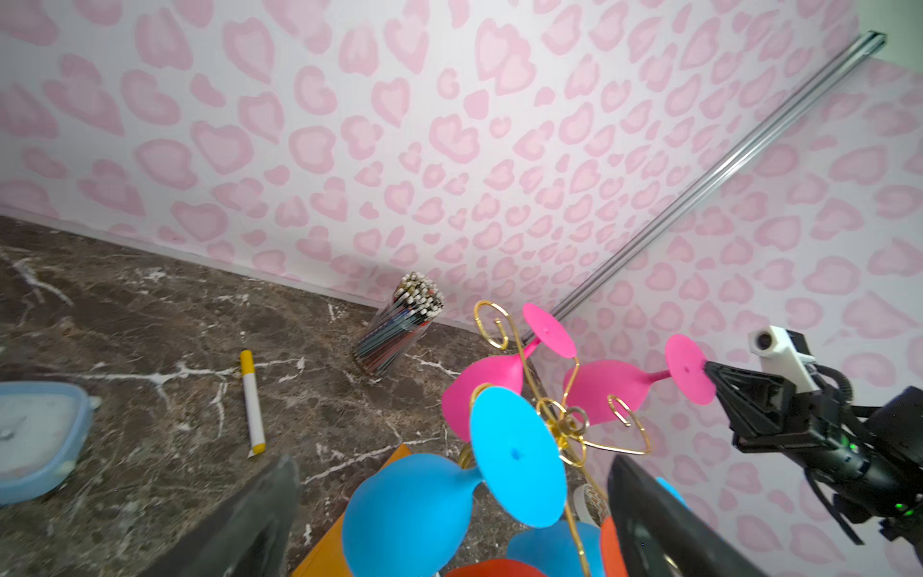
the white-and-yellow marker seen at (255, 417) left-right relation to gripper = Left
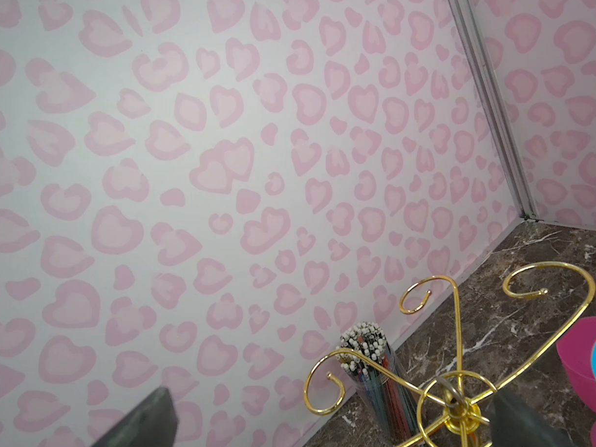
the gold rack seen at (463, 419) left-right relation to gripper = Right
